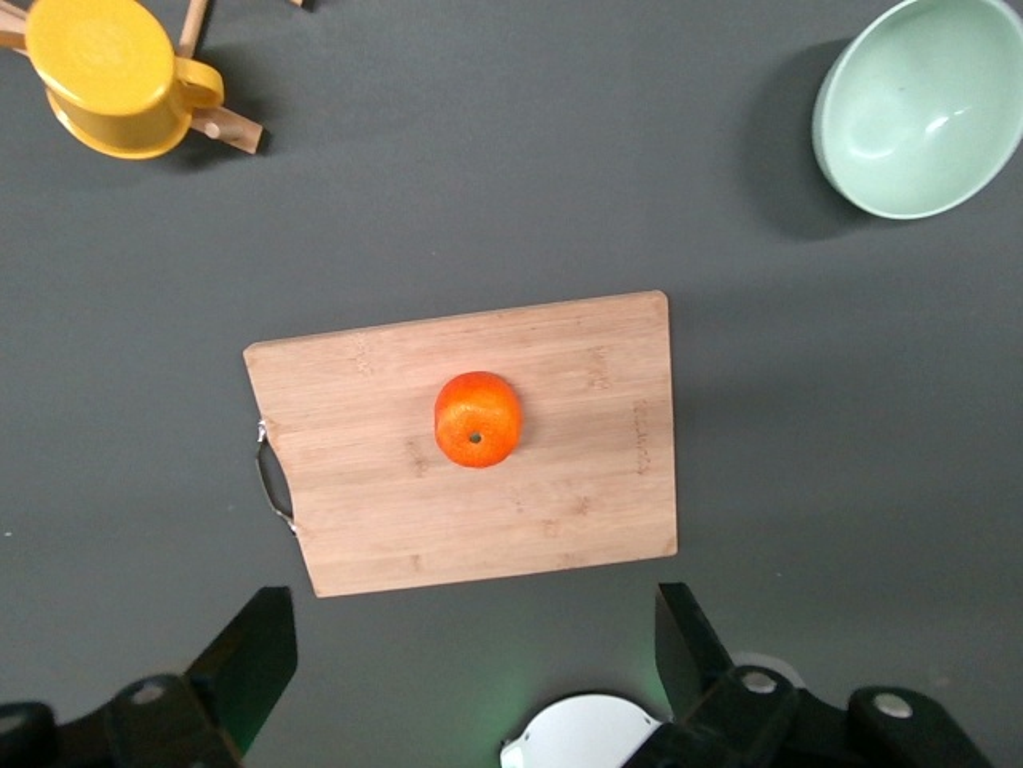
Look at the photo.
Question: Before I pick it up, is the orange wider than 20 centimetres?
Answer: No

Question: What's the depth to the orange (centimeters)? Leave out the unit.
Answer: 43.8

